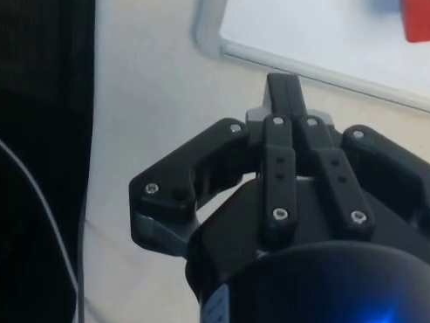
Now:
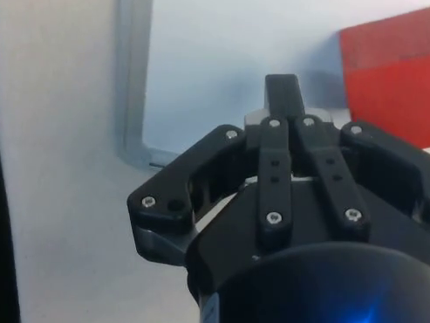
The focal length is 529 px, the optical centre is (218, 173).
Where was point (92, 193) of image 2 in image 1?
[168, 79]
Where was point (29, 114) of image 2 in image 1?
[127, 2]
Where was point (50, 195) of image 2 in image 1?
[132, 78]
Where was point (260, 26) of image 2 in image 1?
out of view
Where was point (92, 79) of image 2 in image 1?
out of view
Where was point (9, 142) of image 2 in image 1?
[106, 26]
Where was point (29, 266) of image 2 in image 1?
[102, 144]
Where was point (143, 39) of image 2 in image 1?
out of view
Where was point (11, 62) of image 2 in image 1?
out of view
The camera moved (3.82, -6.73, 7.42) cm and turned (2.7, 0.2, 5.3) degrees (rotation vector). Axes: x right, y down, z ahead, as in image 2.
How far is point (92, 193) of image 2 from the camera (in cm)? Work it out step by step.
Same point in image 1: (168, 79)
Lens distortion: small
With the camera's turn undone = (168, 79) rotated by (-2.7, -0.2, -5.3) degrees = (159, 110)
Parallax in y = 110 - 193 = -83 px
Pixels from centre = 110 - 173 = -63 px
Depth = (focal length * move down - pixels from centre * move ahead) / parallax = (529 * (-6.73) - (-63) * 7.42) / (-83) = (-3560.17 - (-467.46)) / (-83) = -3092.71 / (-83) = 37.3 cm
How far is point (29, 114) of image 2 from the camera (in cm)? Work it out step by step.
Same point in image 1: (127, 2)
Lens distortion: small
With the camera's turn undone = (127, 2) rotated by (-2.7, -0.2, -5.3) degrees = (112, 38)
Parallax in x = 112 - 29 = 83 px
Pixels from centre = 112 - 218 = -106 px
Depth = (focal length * move right - pixels from centre * move ahead) / parallax = (529 * 3.82 - (-106) * 7.42) / 83 = (2020.78 - (-786.52)) / 83 = 2807.3 / 83 = 33.8 cm
